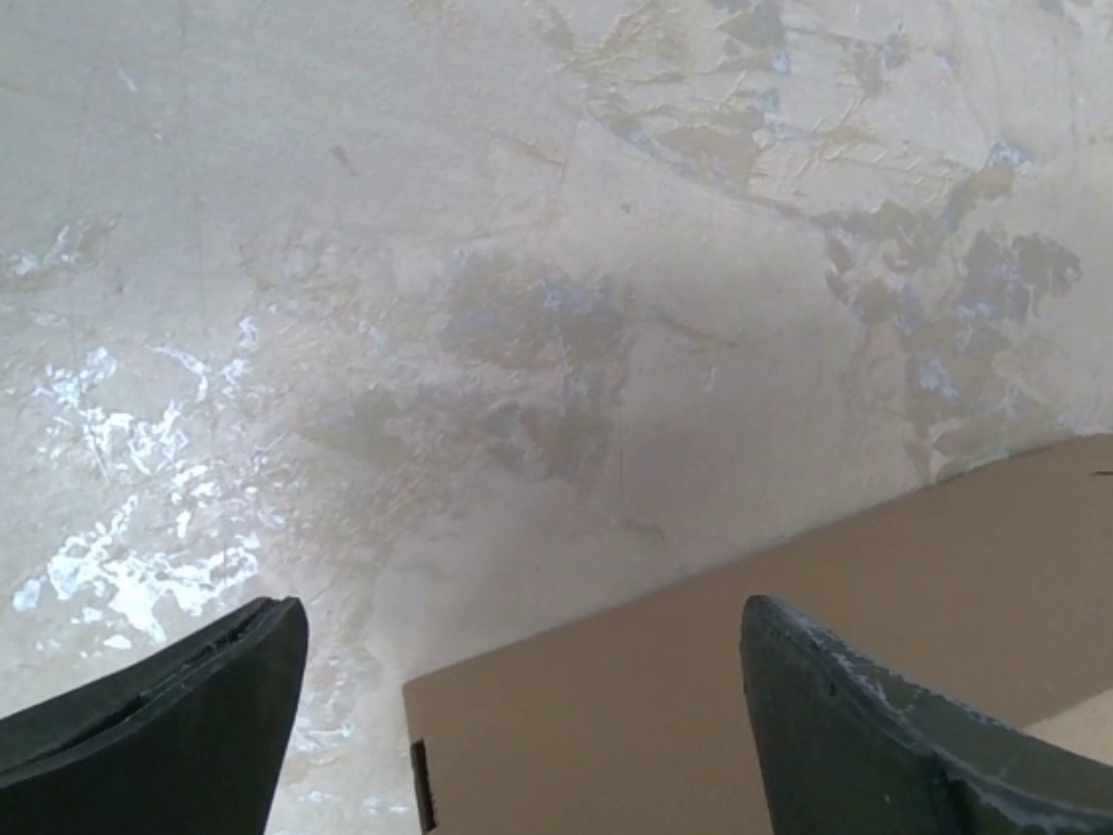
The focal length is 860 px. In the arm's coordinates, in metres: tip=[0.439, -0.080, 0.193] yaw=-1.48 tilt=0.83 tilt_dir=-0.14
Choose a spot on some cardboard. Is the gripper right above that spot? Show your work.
Cardboard: at (1060, 580)
Where the gripper would land: (425, 525)
Offset right in the image: about 0.160 m
Offset up in the image: about -0.007 m
Image right, in the arm's axes = (cos(yaw), sin(yaw)) = (cos(-1.48), sin(-1.48)) = (0.091, -0.996)
Image up, in the arm's axes = (-sin(yaw), cos(yaw)) = (0.996, 0.091)
Move = offset right * image right + offset up * image up = 0.160 * (0.091, -0.996) + (-0.007) * (0.996, 0.091) = (0.008, -0.160) m
Goal = tip + move = (0.439, -0.080) + (0.008, -0.160) = (0.447, -0.240) m
Distance to move = sqrt(0.008^2 + (-0.160)^2) = 0.160 m
Lined up (within 0.02 m)? 0.160 >= 0.02, so no
